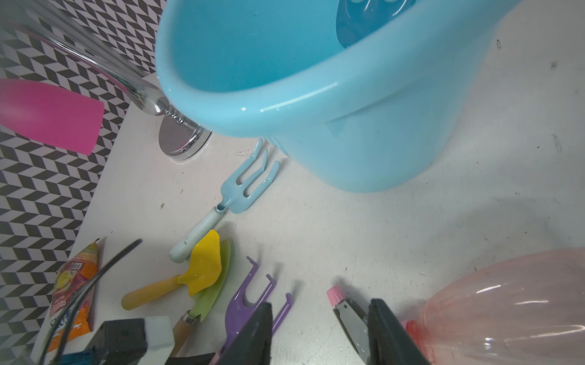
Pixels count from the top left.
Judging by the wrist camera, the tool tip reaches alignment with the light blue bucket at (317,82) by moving up.
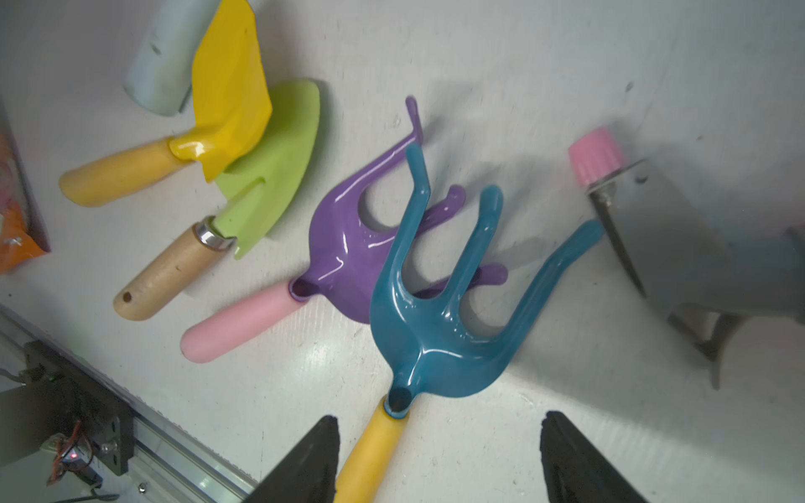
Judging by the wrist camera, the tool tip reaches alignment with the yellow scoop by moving up.
